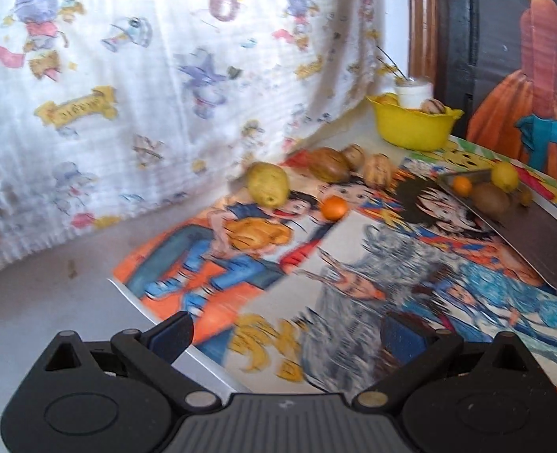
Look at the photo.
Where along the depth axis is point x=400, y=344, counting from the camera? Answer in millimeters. 108 millimeters
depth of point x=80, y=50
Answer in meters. 0.163 meters
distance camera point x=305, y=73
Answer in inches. 14.6 inches
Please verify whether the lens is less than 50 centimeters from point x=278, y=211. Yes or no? yes
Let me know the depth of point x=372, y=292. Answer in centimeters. 25.3 centimeters
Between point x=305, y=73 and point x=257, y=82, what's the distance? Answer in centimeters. 9.9 centimeters
